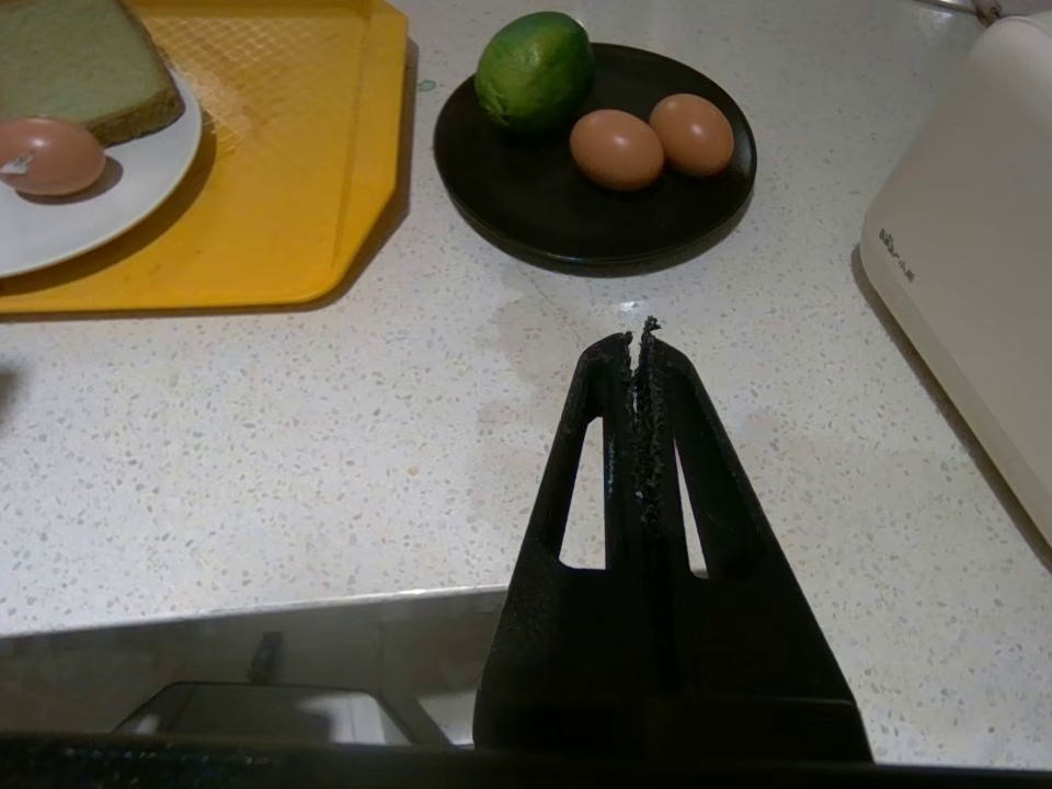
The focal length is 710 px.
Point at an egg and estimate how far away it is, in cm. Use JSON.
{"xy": [42, 151], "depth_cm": 38.5}
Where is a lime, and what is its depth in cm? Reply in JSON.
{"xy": [534, 75], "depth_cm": 41.4}
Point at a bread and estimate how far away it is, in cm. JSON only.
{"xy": [66, 61], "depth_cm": 43.2}
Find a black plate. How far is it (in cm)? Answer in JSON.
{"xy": [573, 226], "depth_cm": 42.2}
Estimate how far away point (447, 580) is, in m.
0.322
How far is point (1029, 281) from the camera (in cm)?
29.9
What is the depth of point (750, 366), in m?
0.388
